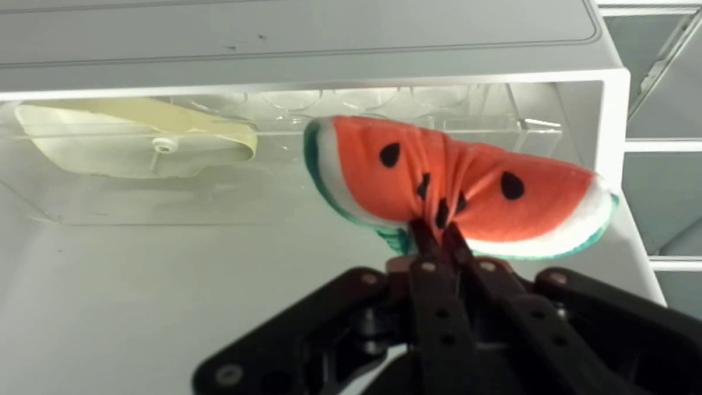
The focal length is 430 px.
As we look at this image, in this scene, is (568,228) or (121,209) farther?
(121,209)

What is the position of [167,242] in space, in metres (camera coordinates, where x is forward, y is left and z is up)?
(0.335, 0.144, -0.036)

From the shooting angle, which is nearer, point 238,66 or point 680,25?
point 238,66

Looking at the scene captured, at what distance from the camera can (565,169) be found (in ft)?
0.528

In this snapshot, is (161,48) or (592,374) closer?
(592,374)

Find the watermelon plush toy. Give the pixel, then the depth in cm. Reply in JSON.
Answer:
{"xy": [501, 199], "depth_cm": 15.7}

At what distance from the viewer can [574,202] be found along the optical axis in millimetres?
154

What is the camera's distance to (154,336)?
0.301m

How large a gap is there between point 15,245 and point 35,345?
8.3 cm

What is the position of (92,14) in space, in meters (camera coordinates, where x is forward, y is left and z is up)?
(0.238, 0.144, 0.102)

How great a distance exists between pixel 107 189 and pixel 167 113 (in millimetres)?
120

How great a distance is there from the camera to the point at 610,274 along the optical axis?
10.70 inches

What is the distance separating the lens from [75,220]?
1.145ft

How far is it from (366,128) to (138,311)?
0.244 meters

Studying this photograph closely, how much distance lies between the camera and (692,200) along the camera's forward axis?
0.847 metres

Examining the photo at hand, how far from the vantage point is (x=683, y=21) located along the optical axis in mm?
874

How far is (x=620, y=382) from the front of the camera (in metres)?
0.075

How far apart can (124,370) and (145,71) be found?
206 mm
